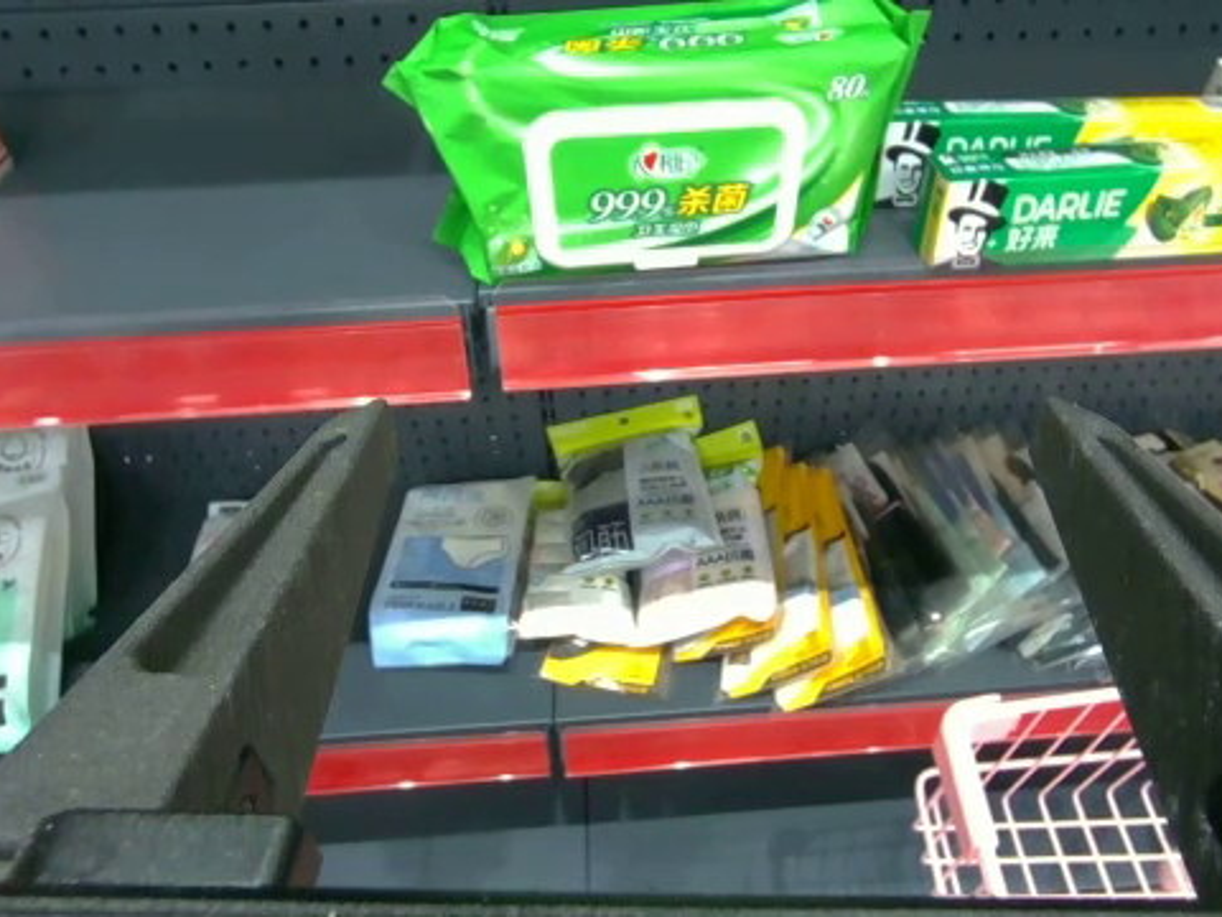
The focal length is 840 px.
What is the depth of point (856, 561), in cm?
70.5
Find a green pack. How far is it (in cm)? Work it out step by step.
Position in the image: (658, 131)
Opposite edges: (442, 150), (885, 126)
Size in pixels = √((885 − 442)² + (150 − 126)²) = 444 px
Real size ≈ 18.0 cm
Distance from the camera = focal length × real size / size in pixels = 840 × 18.0 / 444 = 34.1 cm
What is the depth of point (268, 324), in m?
0.376
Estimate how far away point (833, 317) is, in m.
0.379
